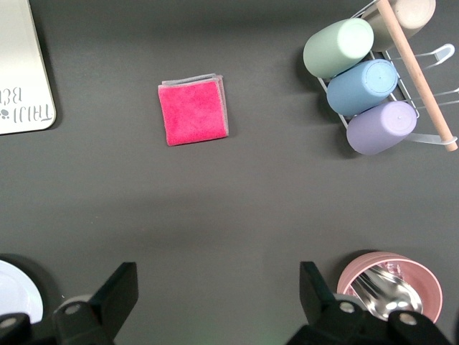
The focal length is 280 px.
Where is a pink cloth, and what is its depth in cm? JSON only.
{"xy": [193, 106], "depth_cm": 53.3}
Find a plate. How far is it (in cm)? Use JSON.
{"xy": [19, 295], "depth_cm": 61.0}
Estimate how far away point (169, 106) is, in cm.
53.3
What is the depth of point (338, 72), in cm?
44.6
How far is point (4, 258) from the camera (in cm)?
62.3
